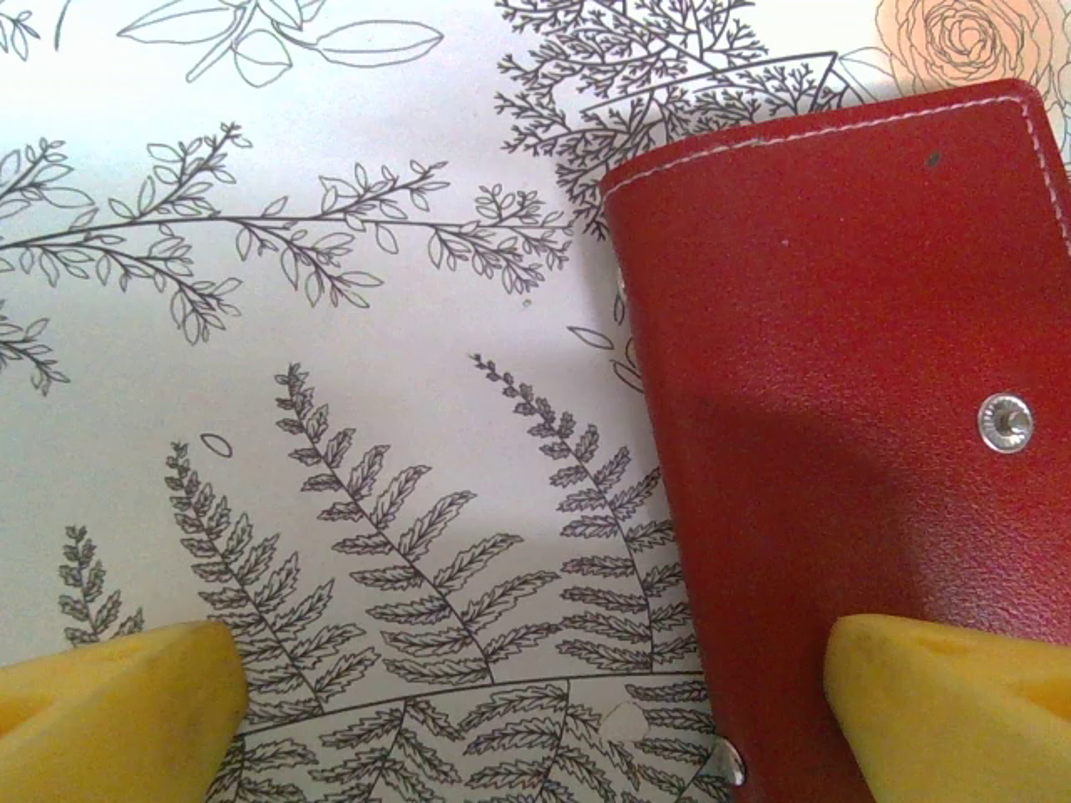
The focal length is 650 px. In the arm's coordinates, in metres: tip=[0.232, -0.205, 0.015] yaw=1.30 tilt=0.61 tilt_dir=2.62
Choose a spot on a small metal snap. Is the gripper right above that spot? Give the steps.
Small metal snap: at (1006, 419)
Going straight down, the gripper lands at: (546, 632)
Error right in the image ≈ 0.066 m
Error up in the image ≈ 0.032 m
Image right, in the arm's axes = (cos(yaw), sin(yaw)) = (cos(1.30), sin(1.30)) = (0.267, 0.964)
Image up, in the arm's axes = (-sin(yaw), cos(yaw)) = (-0.964, 0.267)
Move = error right × image right + error up × image up = 0.066 × (0.267, 0.964) + 0.032 × (-0.964, 0.267) = (-0.013, 0.072) m
Target = tip + move = (0.232, -0.205) + (-0.013, 0.072) = (0.219, -0.133) m
Length of the move = √((-0.013)² + 0.072²) = 0.073 m
Lined up (within 0.02 m)? 0.073 ≥ 0.02, so no
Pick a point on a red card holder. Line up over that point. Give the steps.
Red card holder: at (849, 275)
Going straight down, the gripper lands at: (546, 632)
Error right in the image ≈ 0.044 m
Error up in the image ≈ 0.053 m
Image right, in the arm's axes = (cos(yaw), sin(yaw)) = (cos(1.30), sin(1.30)) = (0.267, 0.964)
Image up, in the arm's axes = (-sin(yaw), cos(yaw)) = (-0.964, 0.267)
Move = error right × image right + error up × image up = 0.044 × (0.267, 0.964) + 0.053 × (-0.964, 0.267) = (-0.039, 0.057) m
Target = tip + move = (0.232, -0.205) + (-0.039, 0.057) = (0.193, -0.148) m
Length of the move = √((-0.039)² + 0.057²) = 0.069 m
Already lined up (within 0.02 m)? 0.069 ≥ 0.02, so no
